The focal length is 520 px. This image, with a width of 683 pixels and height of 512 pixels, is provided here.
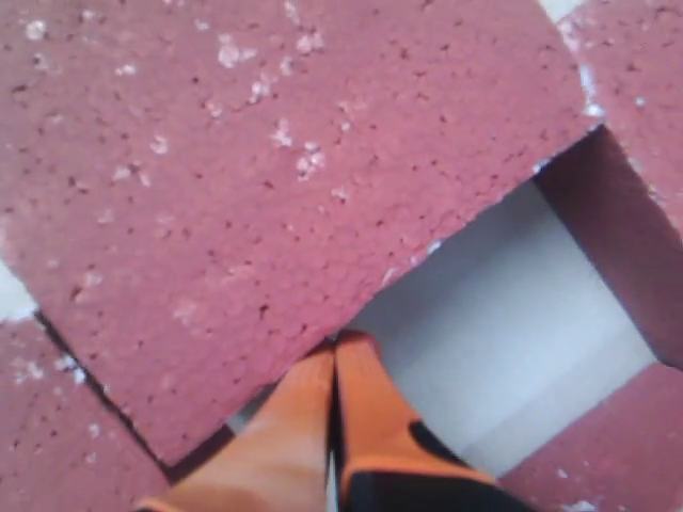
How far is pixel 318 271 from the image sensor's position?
101 mm

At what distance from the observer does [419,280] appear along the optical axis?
0.170 m

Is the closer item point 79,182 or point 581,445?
point 79,182

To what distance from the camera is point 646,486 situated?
134 mm

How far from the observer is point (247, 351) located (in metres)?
0.101

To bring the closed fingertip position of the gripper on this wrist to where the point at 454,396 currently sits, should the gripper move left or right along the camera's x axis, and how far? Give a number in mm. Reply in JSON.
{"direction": "right", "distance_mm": 38}

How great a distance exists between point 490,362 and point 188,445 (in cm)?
10.5

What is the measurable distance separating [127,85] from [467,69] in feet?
0.208

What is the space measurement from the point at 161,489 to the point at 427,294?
94 millimetres

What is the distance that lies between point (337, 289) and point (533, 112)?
5.2 cm

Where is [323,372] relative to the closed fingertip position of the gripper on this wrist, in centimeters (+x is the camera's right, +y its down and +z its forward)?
(-0.2, -0.7, -2.5)

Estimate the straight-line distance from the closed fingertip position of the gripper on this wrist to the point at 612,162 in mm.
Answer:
80

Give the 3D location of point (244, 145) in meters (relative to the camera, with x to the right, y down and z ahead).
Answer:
(-0.018, -0.016, 0.098)

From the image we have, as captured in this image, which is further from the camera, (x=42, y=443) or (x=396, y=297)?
(x=396, y=297)

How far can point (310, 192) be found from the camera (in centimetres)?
10.0

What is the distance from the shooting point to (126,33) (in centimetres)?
9.6

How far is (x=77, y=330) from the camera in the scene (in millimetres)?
99

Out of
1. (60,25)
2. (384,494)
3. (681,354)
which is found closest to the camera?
(384,494)

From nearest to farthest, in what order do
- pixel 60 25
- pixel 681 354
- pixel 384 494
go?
1. pixel 384 494
2. pixel 60 25
3. pixel 681 354

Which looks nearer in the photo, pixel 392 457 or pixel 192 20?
pixel 392 457

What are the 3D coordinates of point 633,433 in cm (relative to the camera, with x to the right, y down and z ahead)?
(8.5, 5.8, 15.4)

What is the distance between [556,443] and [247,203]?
0.136 m

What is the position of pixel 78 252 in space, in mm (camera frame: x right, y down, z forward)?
(-48, 3, 98)

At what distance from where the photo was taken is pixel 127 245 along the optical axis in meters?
0.098

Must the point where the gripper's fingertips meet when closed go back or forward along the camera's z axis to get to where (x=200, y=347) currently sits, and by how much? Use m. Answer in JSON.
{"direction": "back", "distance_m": 0.020}

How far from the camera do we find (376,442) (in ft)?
0.245
